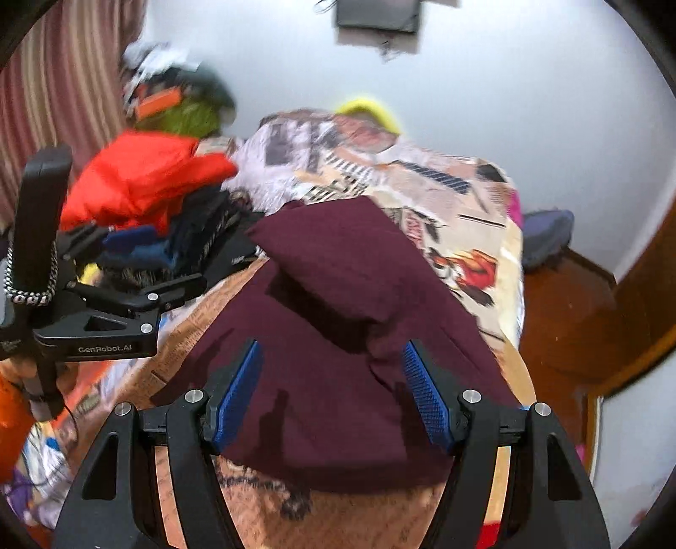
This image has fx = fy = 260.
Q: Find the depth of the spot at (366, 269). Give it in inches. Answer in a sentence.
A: In camera coordinates, the spot at (366, 269) has a depth of 6.7 inches.
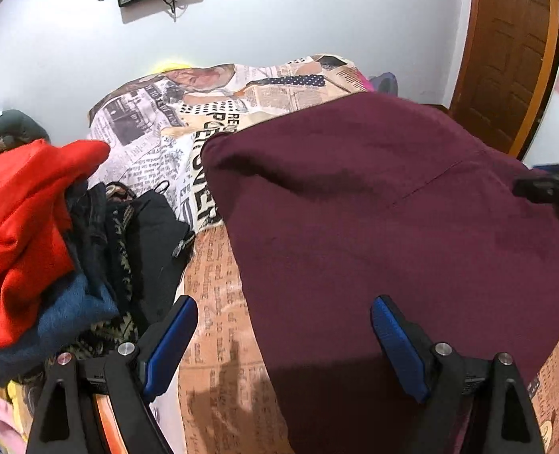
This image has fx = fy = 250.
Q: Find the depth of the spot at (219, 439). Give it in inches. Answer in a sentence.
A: In camera coordinates, the spot at (219, 439) has a depth of 4.6 inches.
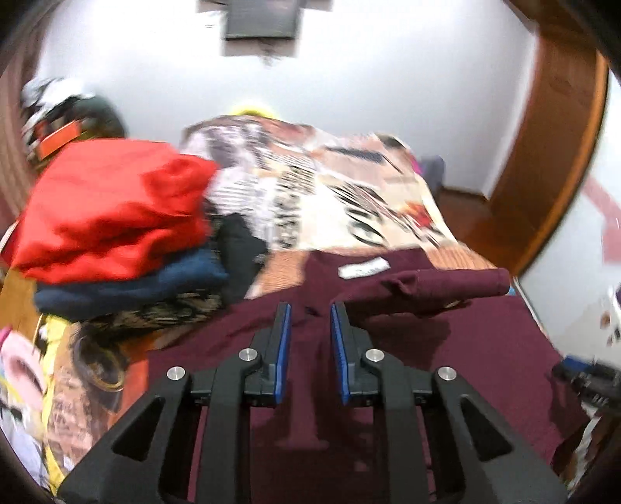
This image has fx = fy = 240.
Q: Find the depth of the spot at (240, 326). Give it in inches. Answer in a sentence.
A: In camera coordinates, the spot at (240, 326) has a depth of 9.9 inches.
